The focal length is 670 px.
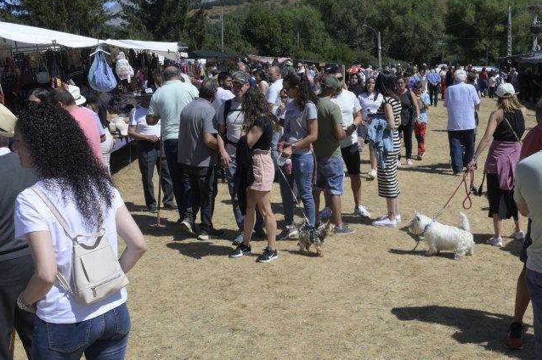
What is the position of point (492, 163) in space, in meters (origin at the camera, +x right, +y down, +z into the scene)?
(2.17, -0.16, 6.43)

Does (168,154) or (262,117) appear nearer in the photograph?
(262,117)

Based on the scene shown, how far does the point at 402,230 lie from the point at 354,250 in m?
1.02

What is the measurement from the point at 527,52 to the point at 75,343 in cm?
7929

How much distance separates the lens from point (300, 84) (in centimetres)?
683

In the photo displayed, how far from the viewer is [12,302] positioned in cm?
369

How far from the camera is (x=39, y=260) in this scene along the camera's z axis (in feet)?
8.25

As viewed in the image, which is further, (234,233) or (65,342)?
(234,233)

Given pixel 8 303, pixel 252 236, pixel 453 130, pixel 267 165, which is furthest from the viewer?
pixel 453 130

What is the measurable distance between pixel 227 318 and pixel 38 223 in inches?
121

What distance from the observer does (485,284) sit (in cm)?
596

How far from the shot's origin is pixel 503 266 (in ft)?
21.2

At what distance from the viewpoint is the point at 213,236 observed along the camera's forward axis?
25.7 ft

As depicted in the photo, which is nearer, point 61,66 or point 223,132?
point 223,132

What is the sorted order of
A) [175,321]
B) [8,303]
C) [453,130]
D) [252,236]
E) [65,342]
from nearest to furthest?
[65,342]
[8,303]
[175,321]
[252,236]
[453,130]

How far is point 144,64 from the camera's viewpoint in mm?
20092

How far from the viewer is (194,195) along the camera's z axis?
761 centimetres

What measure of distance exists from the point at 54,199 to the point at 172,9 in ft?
180

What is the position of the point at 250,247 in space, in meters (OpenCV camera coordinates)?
(-0.21, 0.71, 7.11)

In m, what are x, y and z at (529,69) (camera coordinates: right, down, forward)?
(16.13, -6.92, 40.93)

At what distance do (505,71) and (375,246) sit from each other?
137 ft

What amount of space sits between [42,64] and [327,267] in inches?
385

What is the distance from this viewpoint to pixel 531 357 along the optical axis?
14.4 feet
